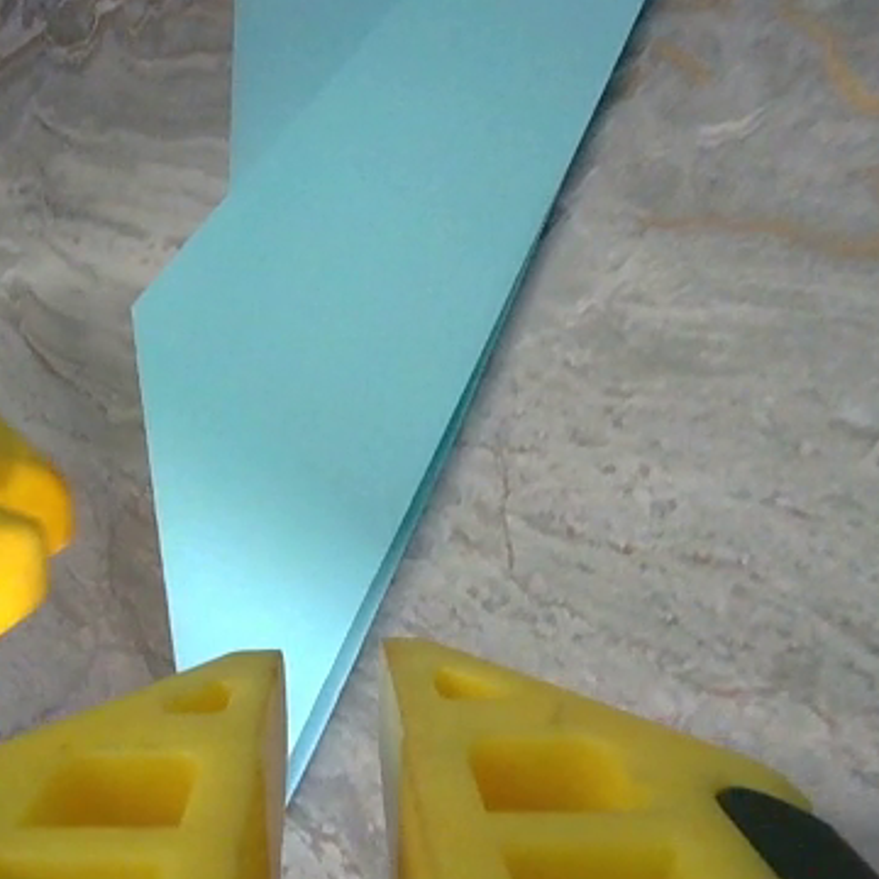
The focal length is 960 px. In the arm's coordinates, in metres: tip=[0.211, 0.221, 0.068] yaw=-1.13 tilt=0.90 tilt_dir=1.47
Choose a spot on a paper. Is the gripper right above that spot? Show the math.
Paper: at (435, 23)
Going straight down, the gripper lands at: (619, 578)
Offset right in the image ≈ -0.026 m
Offset up in the image ≈ 0.080 m
Image right, in the arm's axes = (cos(yaw), sin(yaw)) = (cos(-1.13), sin(-1.13)) = (0.427, -0.904)
Image up, in the arm's axes = (-sin(yaw), cos(yaw)) = (0.904, 0.427)
Move = offset right × image right + offset up × image up = -0.026 × (0.427, -0.904) + 0.080 × (0.904, 0.427) = (0.061, 0.058) m
New position = tip + move = (0.211, 0.221) + (0.061, 0.058) = (0.272, 0.279) m
Distance to move = √(0.061² + 0.058²) = 0.084 m
Lined up (within 0.02 m)? 0.084 ≥ 0.02, so no
